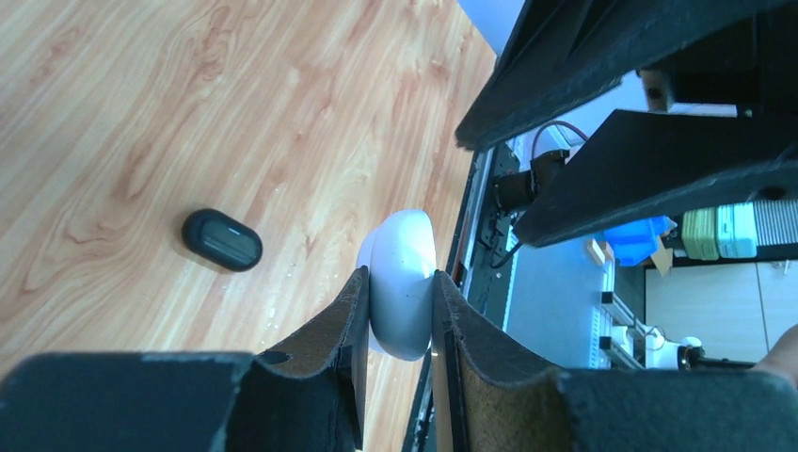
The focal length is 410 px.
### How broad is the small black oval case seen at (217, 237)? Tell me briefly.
roughly 0.04 metres

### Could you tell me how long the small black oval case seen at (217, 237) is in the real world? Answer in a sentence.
It comes to about 0.07 metres.

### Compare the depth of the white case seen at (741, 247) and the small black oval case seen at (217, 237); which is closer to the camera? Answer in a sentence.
It's the small black oval case.

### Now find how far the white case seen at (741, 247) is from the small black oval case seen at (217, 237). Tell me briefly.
Looks like 4.15 metres.

